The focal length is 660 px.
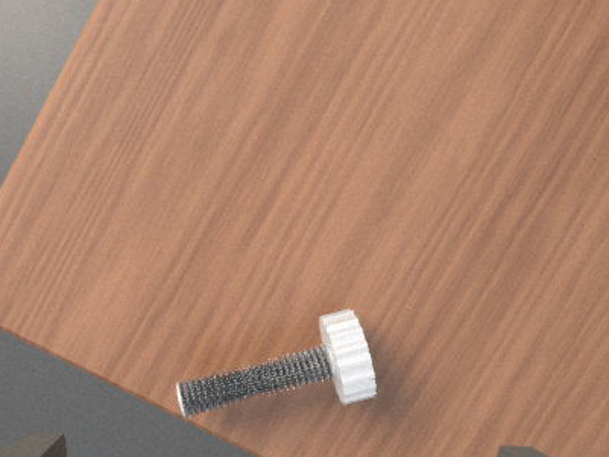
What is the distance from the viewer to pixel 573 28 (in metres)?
0.223

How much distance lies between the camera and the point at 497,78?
0.725ft

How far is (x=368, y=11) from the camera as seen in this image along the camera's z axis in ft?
0.697

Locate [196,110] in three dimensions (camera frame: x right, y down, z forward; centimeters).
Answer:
(-3.4, -3.7, 20.7)

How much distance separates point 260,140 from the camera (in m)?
0.211

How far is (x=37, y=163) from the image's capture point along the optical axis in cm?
20.2

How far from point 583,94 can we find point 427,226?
0.067 meters

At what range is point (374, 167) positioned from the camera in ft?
0.715

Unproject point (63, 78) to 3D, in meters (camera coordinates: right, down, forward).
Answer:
(-0.074, -0.046, 0.201)

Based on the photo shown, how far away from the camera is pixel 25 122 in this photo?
0.963 meters

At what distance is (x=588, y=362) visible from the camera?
9.34 inches
